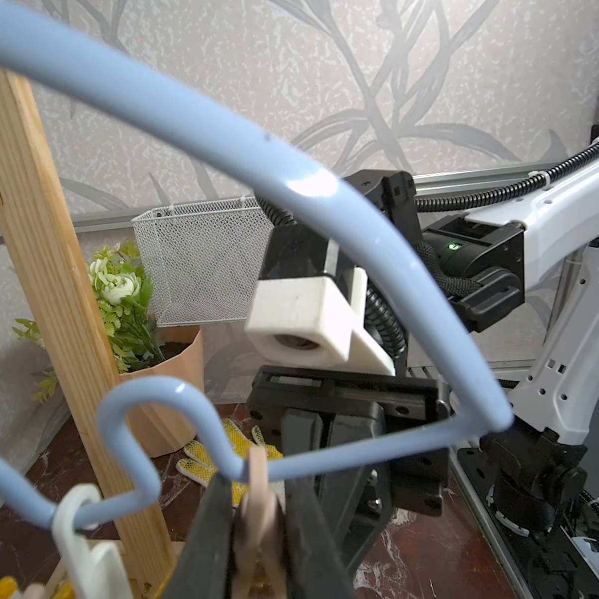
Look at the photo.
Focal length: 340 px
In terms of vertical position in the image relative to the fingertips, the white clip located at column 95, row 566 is further down.
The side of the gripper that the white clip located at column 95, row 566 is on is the left.
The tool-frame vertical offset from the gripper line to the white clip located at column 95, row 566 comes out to 0.7 centimetres down.
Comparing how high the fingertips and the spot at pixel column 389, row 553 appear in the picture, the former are higher.
